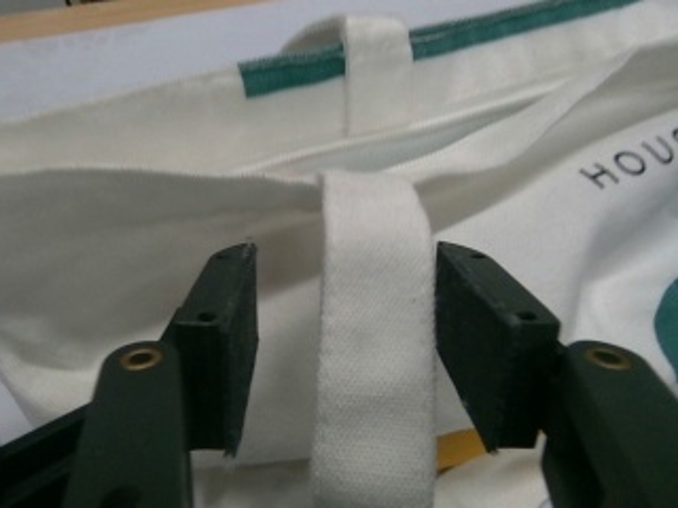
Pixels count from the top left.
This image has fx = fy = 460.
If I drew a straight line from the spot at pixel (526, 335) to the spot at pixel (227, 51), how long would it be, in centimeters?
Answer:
31.7 centimeters
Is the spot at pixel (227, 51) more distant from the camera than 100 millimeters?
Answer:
yes
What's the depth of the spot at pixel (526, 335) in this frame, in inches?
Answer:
2.8 inches
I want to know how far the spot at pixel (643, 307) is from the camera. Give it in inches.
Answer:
5.8 inches
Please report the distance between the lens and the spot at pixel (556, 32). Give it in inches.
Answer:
6.7 inches
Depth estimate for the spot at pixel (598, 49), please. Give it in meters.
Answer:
0.177 meters
